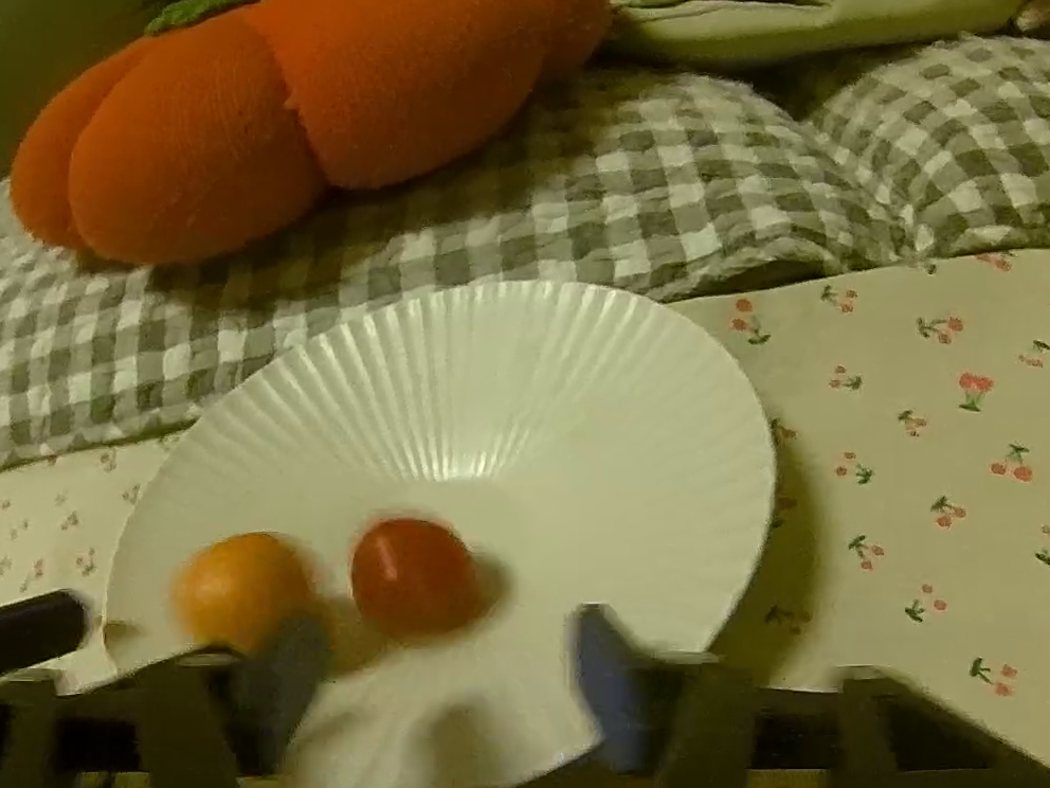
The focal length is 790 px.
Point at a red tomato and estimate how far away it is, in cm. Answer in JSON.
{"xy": [415, 574], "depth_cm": 22.1}
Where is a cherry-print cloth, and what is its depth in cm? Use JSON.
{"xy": [1027, 507], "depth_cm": 19.6}
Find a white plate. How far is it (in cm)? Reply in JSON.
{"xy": [585, 435], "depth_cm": 26.4}
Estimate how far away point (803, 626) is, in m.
0.201
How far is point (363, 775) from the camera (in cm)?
17.4
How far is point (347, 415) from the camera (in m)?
0.305
